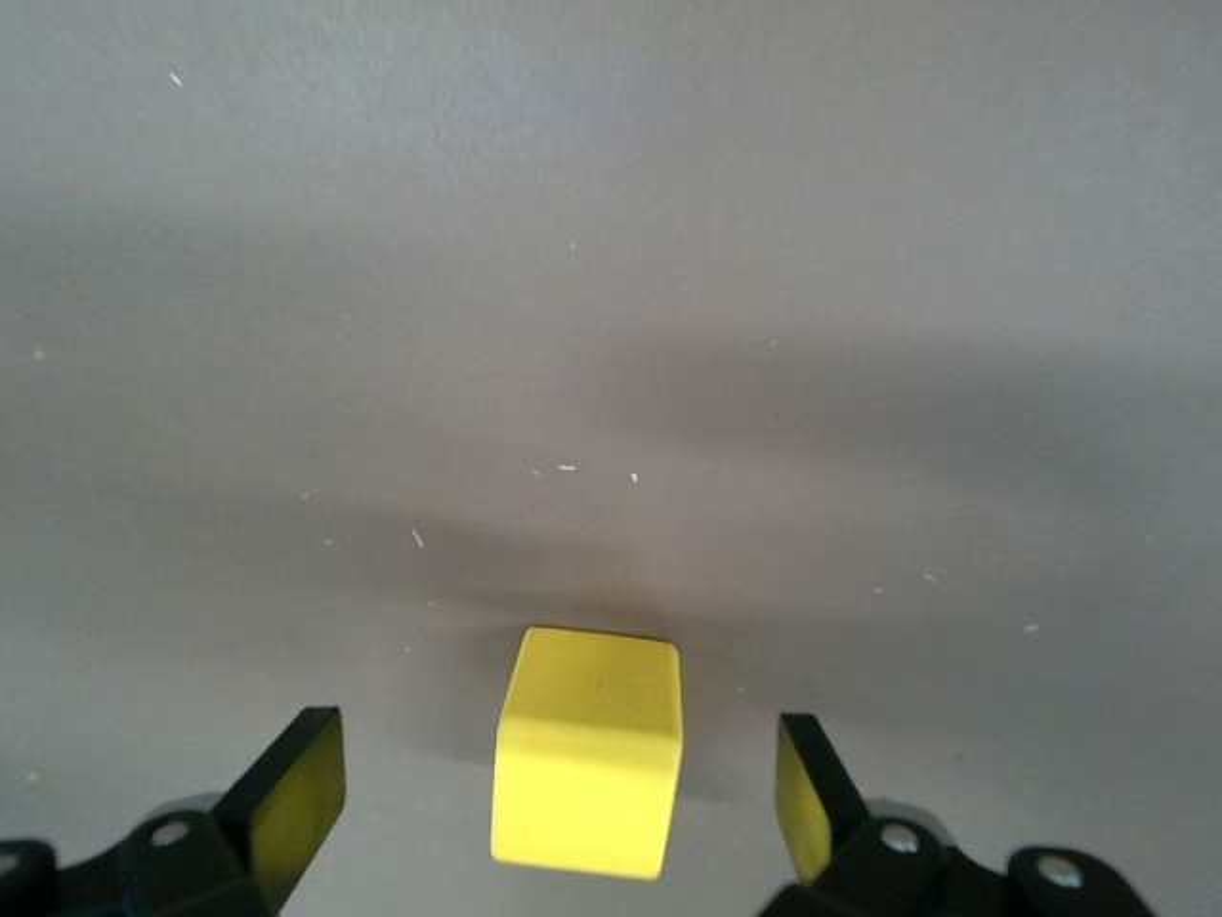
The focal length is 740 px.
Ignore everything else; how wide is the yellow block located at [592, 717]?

about 0.047 m

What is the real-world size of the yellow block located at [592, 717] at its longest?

about 0.066 m

